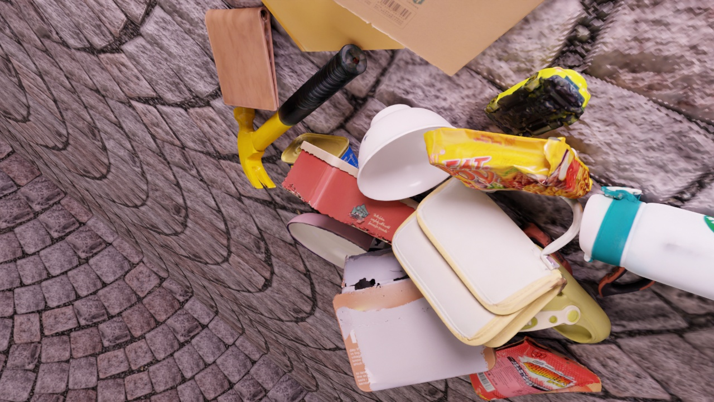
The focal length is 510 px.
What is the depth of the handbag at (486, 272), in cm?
52.6
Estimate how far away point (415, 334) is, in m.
0.57
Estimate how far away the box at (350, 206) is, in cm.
60.9
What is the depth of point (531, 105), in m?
0.41
